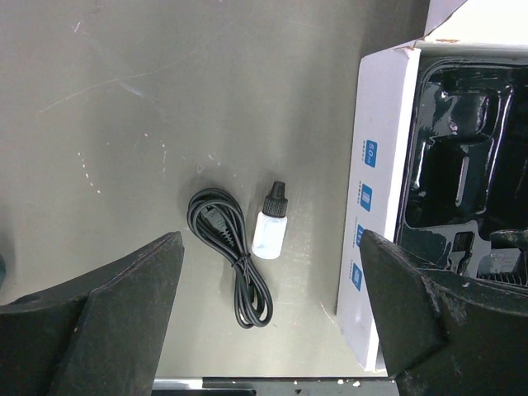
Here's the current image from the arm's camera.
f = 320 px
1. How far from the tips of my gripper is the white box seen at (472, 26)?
It's 14.0 centimeters.
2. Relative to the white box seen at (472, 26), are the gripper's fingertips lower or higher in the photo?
The gripper's fingertips are lower in the photo.
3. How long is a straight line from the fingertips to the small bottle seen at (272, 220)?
7.1 centimeters from the fingertips.
